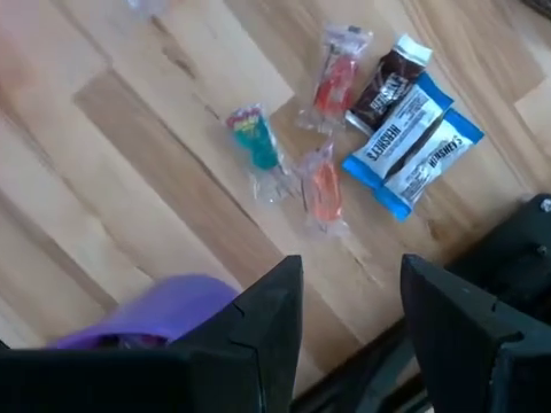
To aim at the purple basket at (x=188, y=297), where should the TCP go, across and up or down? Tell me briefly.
0.102 m left and 0.093 m down, roughly.
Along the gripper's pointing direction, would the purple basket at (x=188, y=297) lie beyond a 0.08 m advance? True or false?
true
